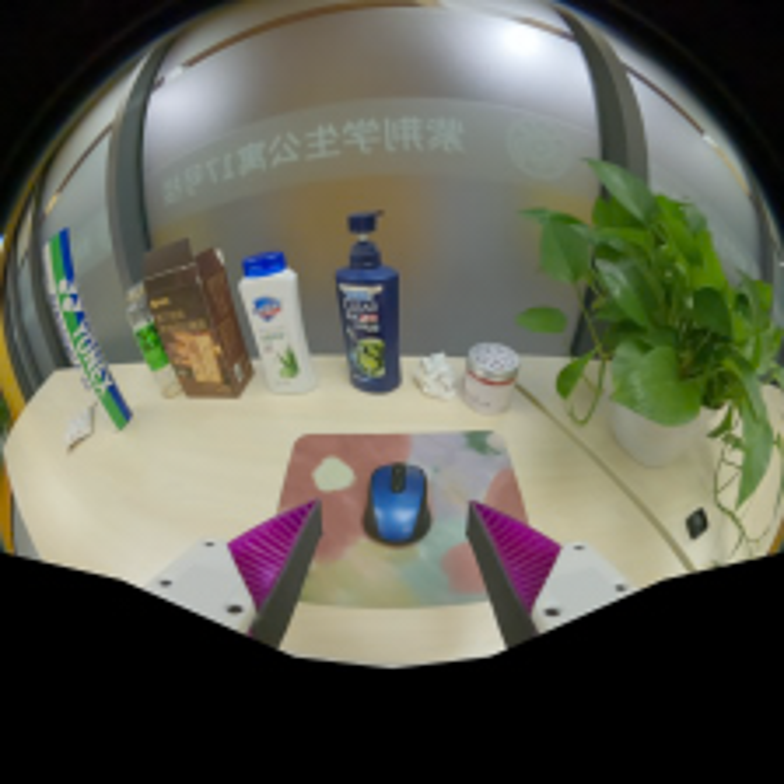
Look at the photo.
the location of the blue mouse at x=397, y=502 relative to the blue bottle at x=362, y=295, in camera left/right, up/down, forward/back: 0.039 metres right, 0.209 metres down and 0.079 metres back
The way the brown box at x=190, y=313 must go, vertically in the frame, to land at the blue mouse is down.
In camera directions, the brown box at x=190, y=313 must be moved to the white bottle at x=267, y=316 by 0.115 metres right, 0.011 metres down and 0.020 metres forward.
